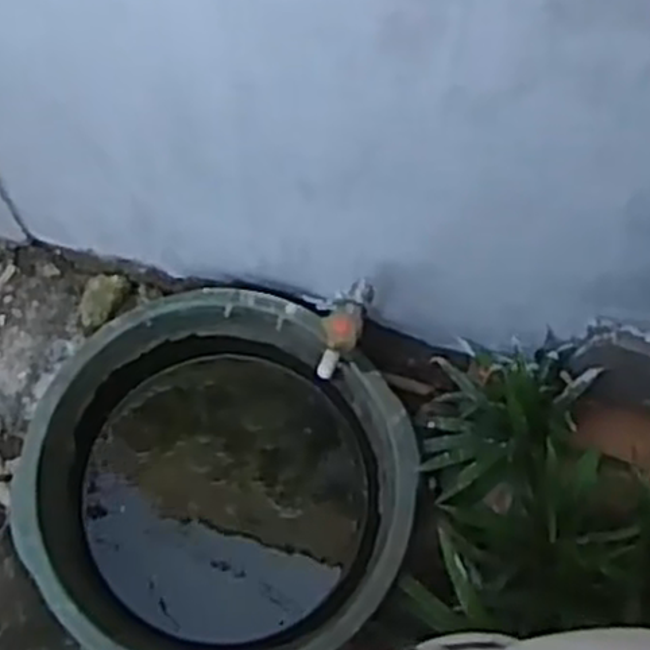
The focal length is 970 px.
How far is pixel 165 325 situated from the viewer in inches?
58.75

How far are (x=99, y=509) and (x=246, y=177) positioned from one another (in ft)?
2.076

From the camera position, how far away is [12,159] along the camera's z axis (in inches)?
55.96

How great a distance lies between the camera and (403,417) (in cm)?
138.9

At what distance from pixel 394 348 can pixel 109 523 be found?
0.543 meters

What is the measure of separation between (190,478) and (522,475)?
1.750 ft

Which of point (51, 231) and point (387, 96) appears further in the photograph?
point (51, 231)

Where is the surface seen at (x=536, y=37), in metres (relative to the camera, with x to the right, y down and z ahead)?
(0.171, -0.234, 0.793)

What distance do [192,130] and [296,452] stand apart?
612 mm

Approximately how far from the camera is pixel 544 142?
36.95 inches

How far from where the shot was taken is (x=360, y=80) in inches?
36.34

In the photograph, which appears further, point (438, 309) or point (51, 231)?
point (51, 231)

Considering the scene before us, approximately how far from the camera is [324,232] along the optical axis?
127.3 cm

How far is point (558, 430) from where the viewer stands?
1.378 meters

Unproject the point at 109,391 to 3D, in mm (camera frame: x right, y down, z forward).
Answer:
(-338, 105, 1504)

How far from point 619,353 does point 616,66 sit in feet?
1.932

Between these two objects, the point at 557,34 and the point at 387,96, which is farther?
the point at 387,96

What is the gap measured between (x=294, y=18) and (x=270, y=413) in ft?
2.686

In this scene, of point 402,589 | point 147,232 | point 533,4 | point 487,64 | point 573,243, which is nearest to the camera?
point 533,4

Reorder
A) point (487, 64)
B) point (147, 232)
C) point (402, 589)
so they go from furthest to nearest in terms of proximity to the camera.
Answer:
point (147, 232) → point (402, 589) → point (487, 64)

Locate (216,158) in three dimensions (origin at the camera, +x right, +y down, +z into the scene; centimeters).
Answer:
(-13.4, -20.5, 118.7)

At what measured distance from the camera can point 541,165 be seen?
0.976 metres

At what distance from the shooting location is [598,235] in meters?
1.067
